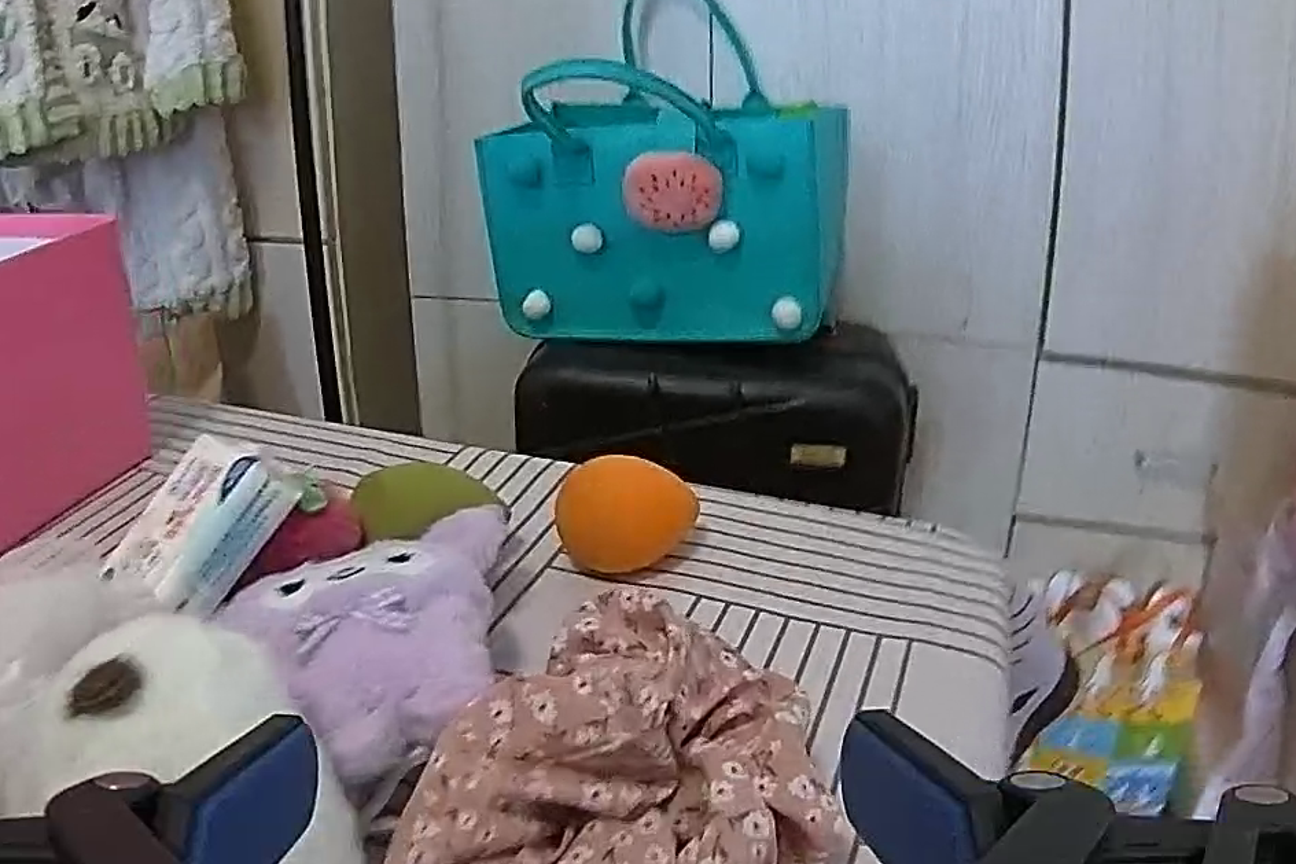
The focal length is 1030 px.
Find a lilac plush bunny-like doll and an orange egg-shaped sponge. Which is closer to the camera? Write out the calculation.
Lilac plush bunny-like doll: at (380, 636), depth ≈ 24.0 cm
Orange egg-shaped sponge: at (625, 511), depth ≈ 33.5 cm
Depths: 24.0 < 33.5
Closer to the camera: lilac plush bunny-like doll
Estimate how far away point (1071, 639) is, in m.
1.008
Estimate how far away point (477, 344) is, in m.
1.166
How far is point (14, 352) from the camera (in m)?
0.345
